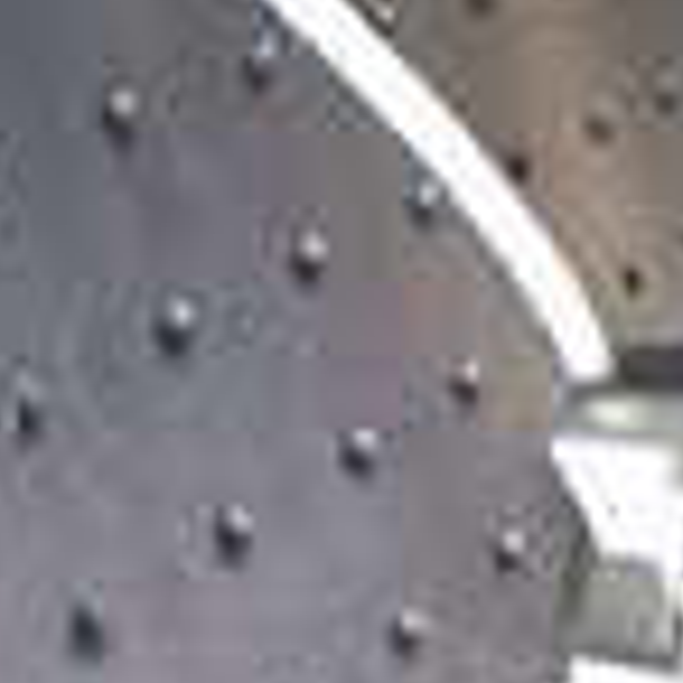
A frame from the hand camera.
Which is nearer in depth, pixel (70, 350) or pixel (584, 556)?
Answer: Pixel (70, 350).
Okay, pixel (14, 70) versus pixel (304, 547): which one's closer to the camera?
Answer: Pixel (14, 70).
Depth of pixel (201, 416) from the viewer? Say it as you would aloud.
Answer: One hundred forty-one millimetres.
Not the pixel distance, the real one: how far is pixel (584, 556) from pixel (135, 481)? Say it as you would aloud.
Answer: Ninety millimetres.
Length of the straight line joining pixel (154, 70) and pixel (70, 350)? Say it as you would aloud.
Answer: Thirty-three millimetres.
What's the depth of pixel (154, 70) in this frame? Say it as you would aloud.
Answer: One hundred forty millimetres.
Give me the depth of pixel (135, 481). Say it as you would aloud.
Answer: One hundred thirty-four millimetres.
